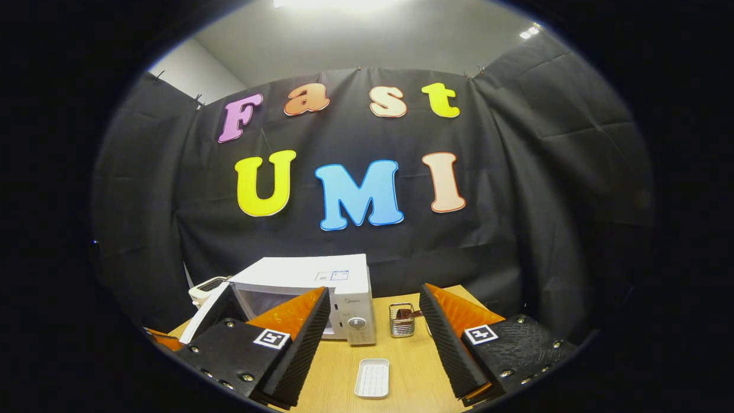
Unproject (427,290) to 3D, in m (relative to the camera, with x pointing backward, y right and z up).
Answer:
(-0.130, 0.047, -0.075)

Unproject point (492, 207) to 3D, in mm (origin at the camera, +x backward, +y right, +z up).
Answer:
(-751, 592, -4)

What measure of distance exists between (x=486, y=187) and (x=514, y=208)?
191 mm

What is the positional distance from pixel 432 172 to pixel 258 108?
0.918m

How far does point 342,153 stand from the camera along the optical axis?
748 mm

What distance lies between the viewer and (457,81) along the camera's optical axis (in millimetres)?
795

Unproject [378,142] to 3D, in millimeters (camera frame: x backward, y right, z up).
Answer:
(-762, 47, 307)

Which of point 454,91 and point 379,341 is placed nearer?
point 379,341

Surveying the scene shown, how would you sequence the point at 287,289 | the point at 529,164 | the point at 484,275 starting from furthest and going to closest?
the point at 484,275
the point at 529,164
the point at 287,289

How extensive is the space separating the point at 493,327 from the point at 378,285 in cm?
71.8

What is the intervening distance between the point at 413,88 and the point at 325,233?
0.915 meters

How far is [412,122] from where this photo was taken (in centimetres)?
78.2

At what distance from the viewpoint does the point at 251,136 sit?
0.706 meters

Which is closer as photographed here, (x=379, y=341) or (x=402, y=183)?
(x=379, y=341)

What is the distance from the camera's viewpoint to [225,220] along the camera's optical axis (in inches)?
27.10

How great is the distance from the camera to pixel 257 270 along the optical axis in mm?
501

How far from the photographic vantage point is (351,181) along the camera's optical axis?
74.5 cm

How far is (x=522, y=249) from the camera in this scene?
0.636 meters

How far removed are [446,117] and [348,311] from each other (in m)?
0.991

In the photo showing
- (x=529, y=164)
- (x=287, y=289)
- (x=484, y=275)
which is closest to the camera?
(x=287, y=289)

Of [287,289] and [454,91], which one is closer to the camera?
[287,289]

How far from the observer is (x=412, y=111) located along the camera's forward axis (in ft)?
2.572

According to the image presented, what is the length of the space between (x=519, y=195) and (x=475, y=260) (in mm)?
404
